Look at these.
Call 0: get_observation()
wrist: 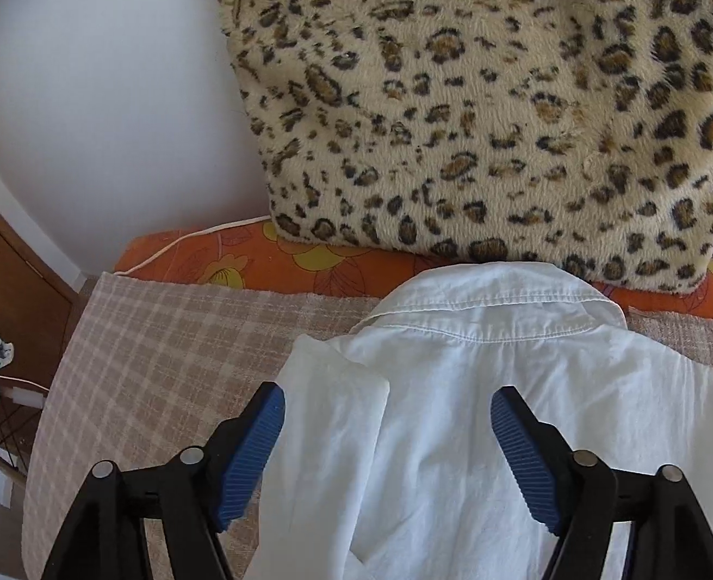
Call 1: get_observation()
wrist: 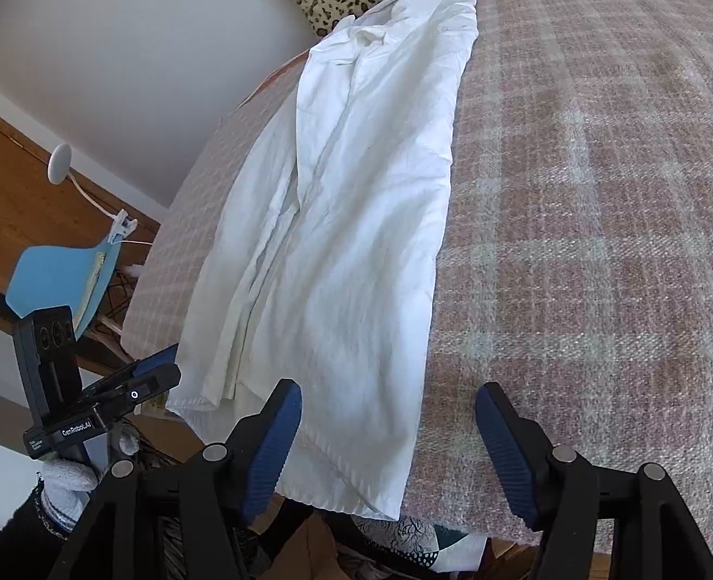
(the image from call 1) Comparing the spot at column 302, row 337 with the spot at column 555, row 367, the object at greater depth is the spot at column 302, row 337.
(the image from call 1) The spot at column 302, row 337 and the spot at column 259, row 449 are 10.2 centimeters apart.
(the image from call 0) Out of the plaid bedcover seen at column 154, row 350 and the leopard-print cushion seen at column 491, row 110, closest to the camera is the leopard-print cushion.
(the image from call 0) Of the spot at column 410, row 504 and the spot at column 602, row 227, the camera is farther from the spot at column 602, row 227.
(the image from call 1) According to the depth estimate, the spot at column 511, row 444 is 7.7 centimeters from the camera.
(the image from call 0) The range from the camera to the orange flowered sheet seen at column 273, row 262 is 27.9 centimeters.
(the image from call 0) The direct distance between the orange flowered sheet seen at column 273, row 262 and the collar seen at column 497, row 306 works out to 18.4 centimeters.
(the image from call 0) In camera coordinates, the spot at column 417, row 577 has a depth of 10.7 centimeters.
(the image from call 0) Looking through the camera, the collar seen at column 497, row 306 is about 17.5 centimeters away.
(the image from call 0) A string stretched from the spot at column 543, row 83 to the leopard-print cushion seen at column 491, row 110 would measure 3.5 centimeters.
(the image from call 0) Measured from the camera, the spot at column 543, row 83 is 13.3 centimeters away.
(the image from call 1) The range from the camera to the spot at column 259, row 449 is 8.0 centimeters.
